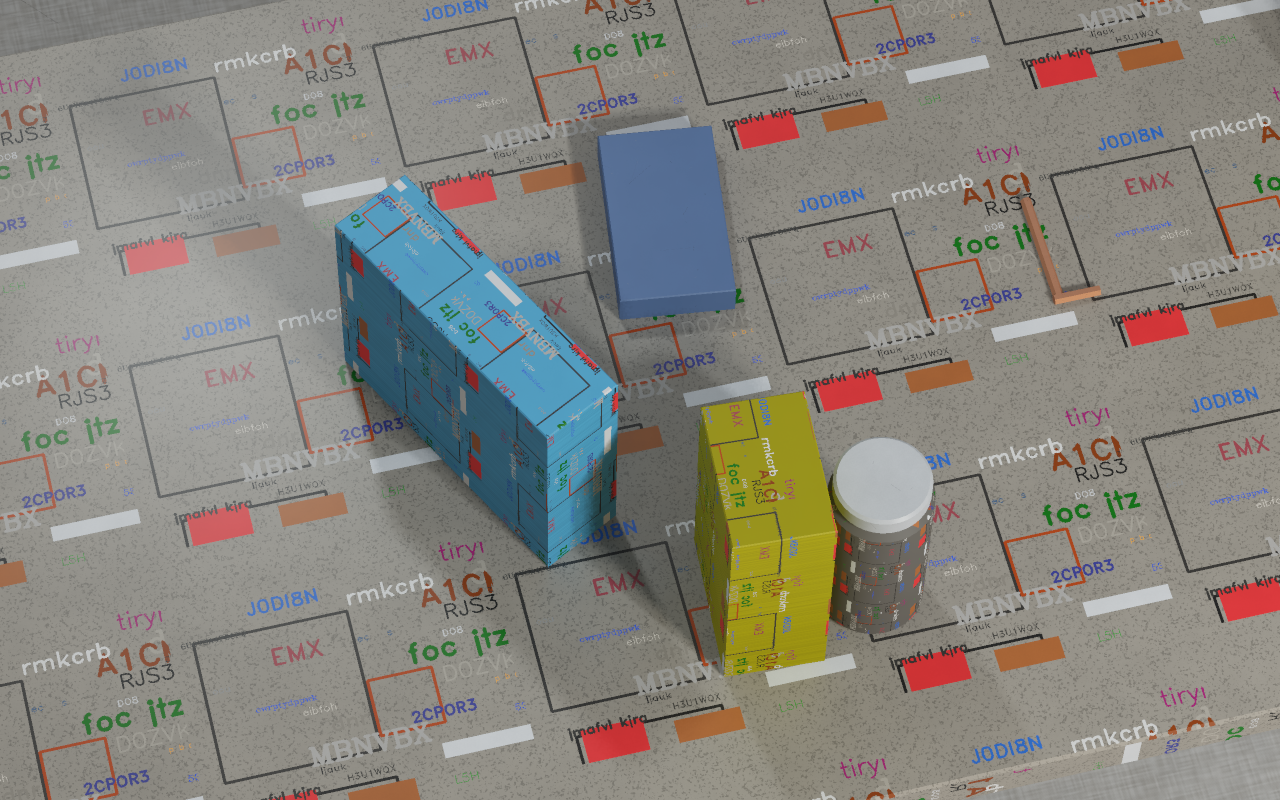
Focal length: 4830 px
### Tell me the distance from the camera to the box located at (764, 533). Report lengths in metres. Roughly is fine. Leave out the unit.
2.9

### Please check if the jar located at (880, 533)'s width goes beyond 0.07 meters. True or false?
false

